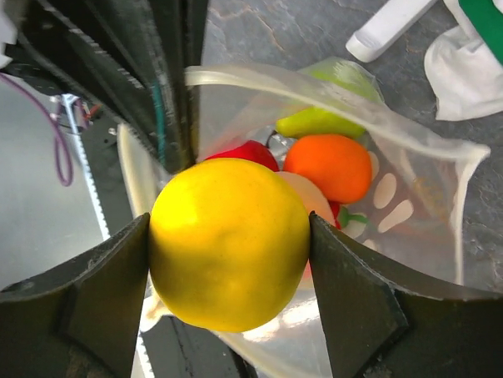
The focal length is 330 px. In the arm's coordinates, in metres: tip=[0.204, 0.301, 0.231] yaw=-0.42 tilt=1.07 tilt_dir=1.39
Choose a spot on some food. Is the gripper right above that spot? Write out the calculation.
Food: at (230, 229)
Where the gripper would land: (230, 224)
Offset right in the image ≈ 0.012 m
Offset up in the image ≈ -0.002 m
Image right, in the arm's axes = (cos(yaw), sin(yaw)) = (cos(-0.42), sin(-0.42)) = (0.913, -0.408)
Image up, in the arm's axes = (-sin(yaw), cos(yaw)) = (0.408, 0.913)
Move = offset right · image right + offset up · image up = 0.012 · (0.913, -0.408) + (-0.002) · (0.408, 0.913) = (0.010, -0.007) m
Target = tip + move = (0.204, 0.301) + (0.010, -0.007) = (0.214, 0.294) m
Length of the move = √(0.010² + (-0.007)²) = 0.012 m
Lined up (within 0.02 m)? 0.012 < 0.02, so yes
